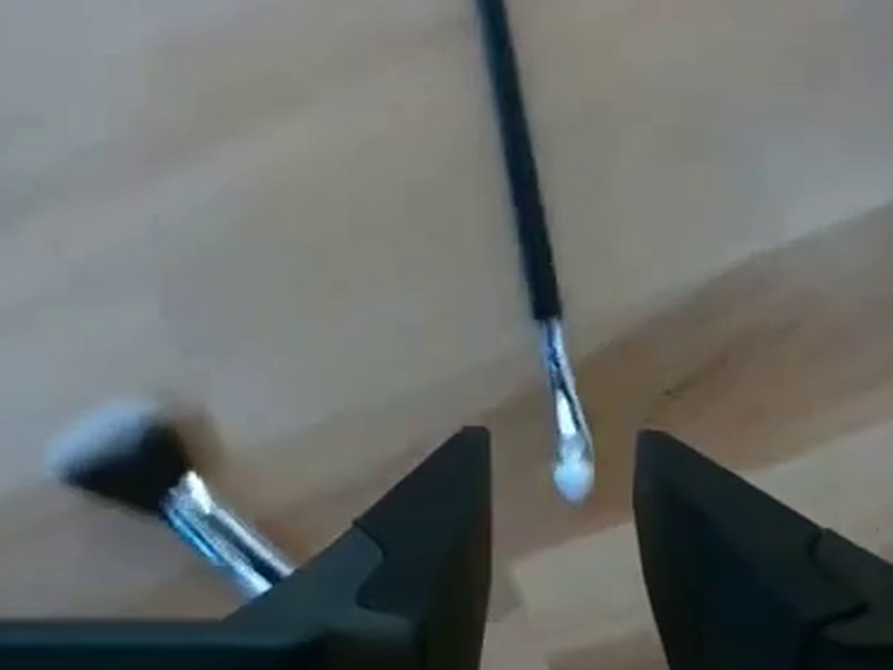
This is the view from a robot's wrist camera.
Depth-wise, along the approach, the fluffy-headed brush at x=121, y=453 lies in front of the fingers by 1.7 inches.
Relative to my fingers, the fluffy-headed brush at x=121, y=453 is on my left.
